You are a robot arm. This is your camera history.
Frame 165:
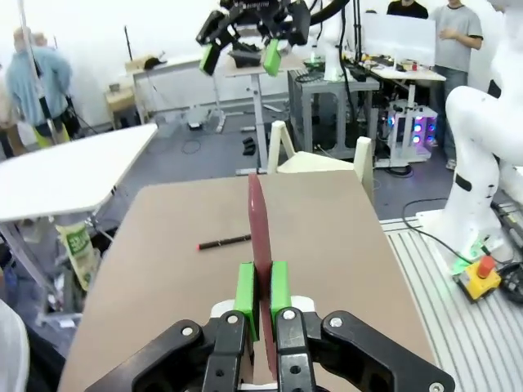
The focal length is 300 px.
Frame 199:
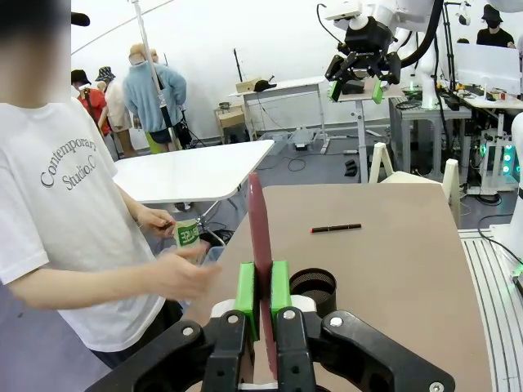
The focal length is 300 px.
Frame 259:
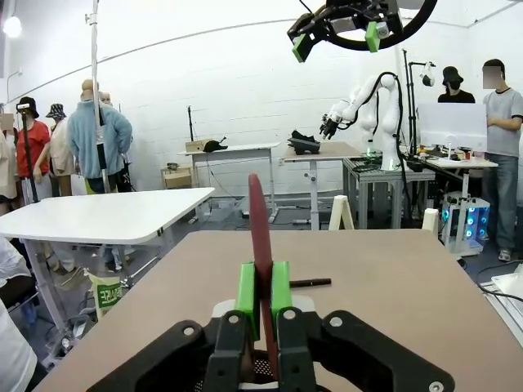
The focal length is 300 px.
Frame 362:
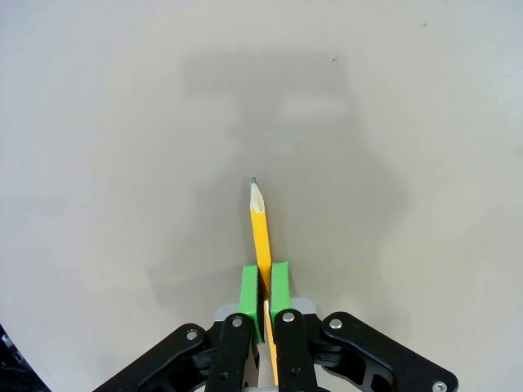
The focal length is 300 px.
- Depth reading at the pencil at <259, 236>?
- about 0.5 feet
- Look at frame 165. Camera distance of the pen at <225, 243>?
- about 1.9 feet
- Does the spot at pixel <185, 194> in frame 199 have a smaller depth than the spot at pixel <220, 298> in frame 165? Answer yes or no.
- no
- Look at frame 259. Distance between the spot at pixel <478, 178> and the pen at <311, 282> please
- about 8.9 feet
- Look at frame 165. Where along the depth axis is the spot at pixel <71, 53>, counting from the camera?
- about 11.1 feet
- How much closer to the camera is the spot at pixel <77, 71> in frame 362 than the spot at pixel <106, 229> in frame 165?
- 6.5 feet
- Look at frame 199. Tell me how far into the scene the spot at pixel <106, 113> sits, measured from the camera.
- about 9.3 feet
